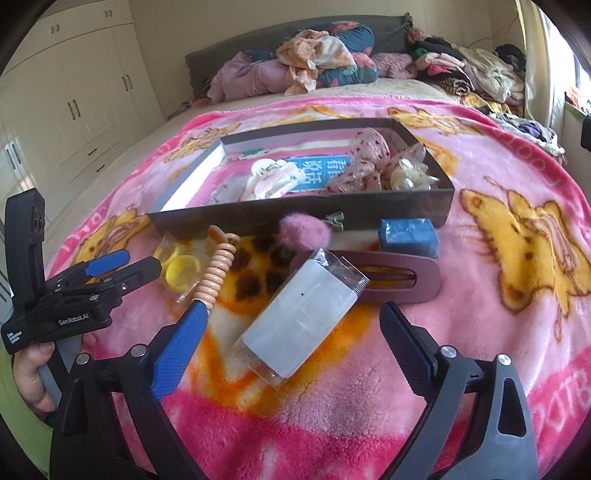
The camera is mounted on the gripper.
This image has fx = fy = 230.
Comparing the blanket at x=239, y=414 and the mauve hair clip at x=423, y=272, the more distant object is the mauve hair clip.
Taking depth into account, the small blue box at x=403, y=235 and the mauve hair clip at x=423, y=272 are 30 millimetres apart.
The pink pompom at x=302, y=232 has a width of 38 millimetres.
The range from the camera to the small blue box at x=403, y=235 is 145 millimetres.
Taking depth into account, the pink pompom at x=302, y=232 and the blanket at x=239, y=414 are 131 millimetres apart.
